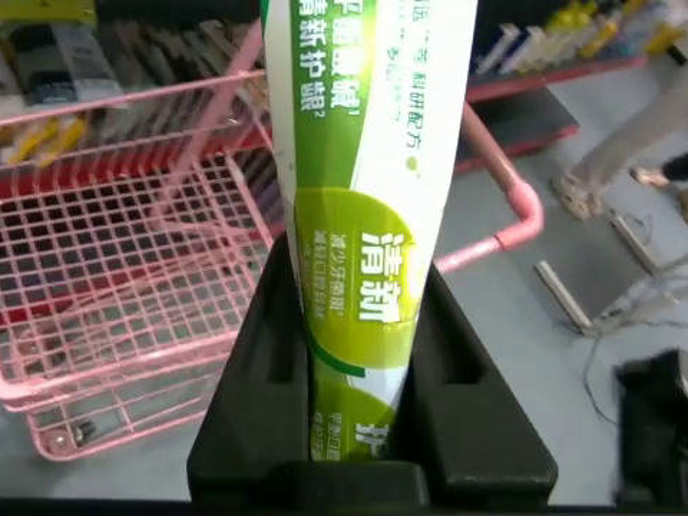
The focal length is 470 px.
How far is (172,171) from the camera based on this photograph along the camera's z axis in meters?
0.790

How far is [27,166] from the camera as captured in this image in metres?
0.700

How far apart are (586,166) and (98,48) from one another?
6.590 ft

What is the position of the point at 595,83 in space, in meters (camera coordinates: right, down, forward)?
(1.451, -1.015, 2.901)

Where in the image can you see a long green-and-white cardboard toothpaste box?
[366,171]

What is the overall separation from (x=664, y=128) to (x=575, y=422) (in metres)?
1.201

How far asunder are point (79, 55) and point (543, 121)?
2041 millimetres

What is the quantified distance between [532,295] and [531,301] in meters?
0.026

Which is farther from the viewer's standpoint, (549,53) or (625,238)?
(625,238)

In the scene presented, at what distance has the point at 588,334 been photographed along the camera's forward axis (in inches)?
74.68

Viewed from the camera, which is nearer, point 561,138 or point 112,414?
point 112,414

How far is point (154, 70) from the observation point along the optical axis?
829 millimetres

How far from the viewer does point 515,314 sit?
178.2 centimetres

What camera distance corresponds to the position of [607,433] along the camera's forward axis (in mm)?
1748

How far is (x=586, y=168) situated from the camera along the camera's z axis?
7.046 feet

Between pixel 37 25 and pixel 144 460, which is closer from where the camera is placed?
pixel 37 25

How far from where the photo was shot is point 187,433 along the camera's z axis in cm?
111.5

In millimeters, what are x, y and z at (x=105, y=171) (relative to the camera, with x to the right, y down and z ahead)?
(-406, -147, 769)
